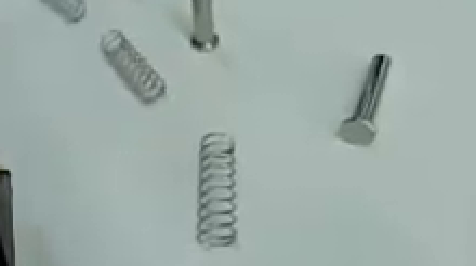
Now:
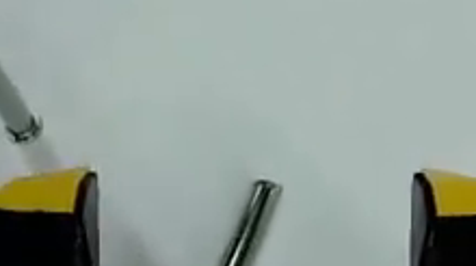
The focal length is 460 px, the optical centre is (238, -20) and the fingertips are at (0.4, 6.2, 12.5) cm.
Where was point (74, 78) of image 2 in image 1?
[234, 17]
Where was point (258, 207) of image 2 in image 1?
[377, 65]
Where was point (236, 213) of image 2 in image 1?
[364, 71]
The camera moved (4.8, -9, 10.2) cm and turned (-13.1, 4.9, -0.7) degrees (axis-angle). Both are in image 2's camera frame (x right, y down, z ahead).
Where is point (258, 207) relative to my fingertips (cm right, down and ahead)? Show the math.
In image 1: (377, 65)
Lens distortion: large, but it has little effect on this depth
Without the rotation = (377, 65) rotated by (13.1, -4.9, 0.7) degrees = (333, -40)
Shift in y = -40 - 207 = -247 px
Pixels from centre = -40 - (-20) = -20 px
Depth = (focal length · move down - pixels from centre · move ahead) / shift = (460 · (-9) - (-20) · 10.2) / (-247) = (-4140 - (-204)) / (-247) = -3936 / (-247) = 15.9 cm
Right of the camera ≈ 0.8 cm
Down from the camera ≈ 8.5 cm
From the fingertips = (right, down, depth) - fingertips = (0.8, 8.5, 15.9) - (0.4, 6.2, 12.5) = (0.4, 2.3, 3.4) cm
Would the fingertips close on that exact spot? no
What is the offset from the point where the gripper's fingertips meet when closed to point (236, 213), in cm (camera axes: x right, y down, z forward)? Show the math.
In image 1: (364, 71)
Lens distortion: large, but it has little effect on this depth
Without the rotation = (364, 71) rotated by (13.1, -4.9, 0.7) degrees = (320, -35)
Shift in y = -35 - 213 = -248 px
Pixels from centre = -35 - (-20) = -15 px
Depth = (focal length · move down - pixels from centre · move ahead) / shift = (460 · (-9) - (-15) · 10.2) / (-248) = (-4140 - (-153)) / (-248) = -3987 / (-248) = 16.1 cm
Right of the camera ≈ -0.1 cm
Down from the camera ≈ 9.0 cm
From the fingertips = (right, down, depth) - fingertips = (-0.1, 9.0, 16.1) - (0.4, 6.2, 12.5) = (-0.5, 2.8, 3.6) cm
Would the fingertips close on that exact spot? no
